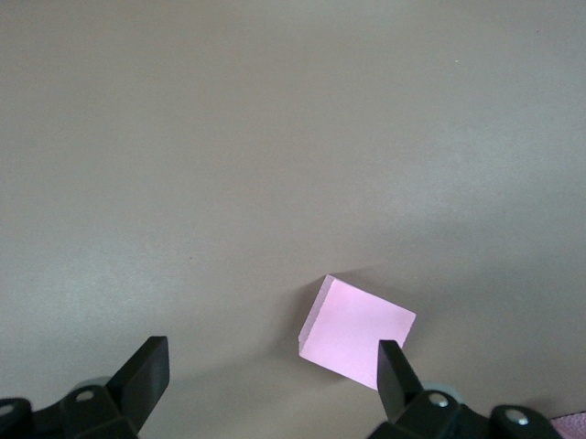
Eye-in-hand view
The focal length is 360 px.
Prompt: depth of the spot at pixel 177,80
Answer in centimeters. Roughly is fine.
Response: 32 cm

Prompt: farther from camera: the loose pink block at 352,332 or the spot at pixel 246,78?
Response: The spot at pixel 246,78

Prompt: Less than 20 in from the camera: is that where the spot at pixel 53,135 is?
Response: Yes

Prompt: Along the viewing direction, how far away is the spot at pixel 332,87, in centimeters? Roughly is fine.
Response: 32 cm

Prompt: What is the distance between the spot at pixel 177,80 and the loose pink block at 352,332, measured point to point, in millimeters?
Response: 266 mm

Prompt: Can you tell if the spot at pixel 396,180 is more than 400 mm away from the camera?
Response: No

